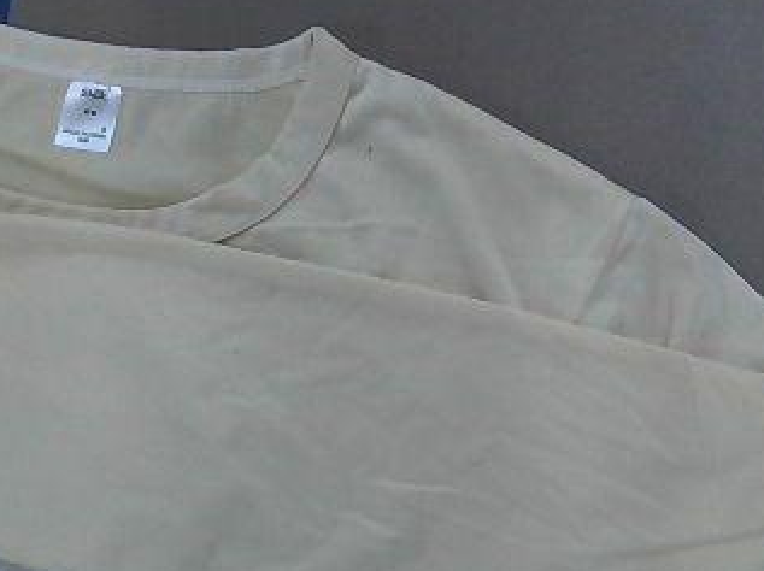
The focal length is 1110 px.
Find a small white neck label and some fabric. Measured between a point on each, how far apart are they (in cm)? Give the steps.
Small white neck label: pixel (87, 121), depth ≈ 41.1 cm
Fabric: pixel (473, 451), depth ≈ 37.0 cm
Offset across the image ≈ 18.4 cm
Depth offset = 41.1 - 37.0 = 4.1 cm
Distance = √(offset across the image² + depth offset²) = √(18.4² + 4.1²) = 18.9 cm
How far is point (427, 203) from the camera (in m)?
0.39
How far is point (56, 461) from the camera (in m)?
0.38
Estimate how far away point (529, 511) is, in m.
0.36
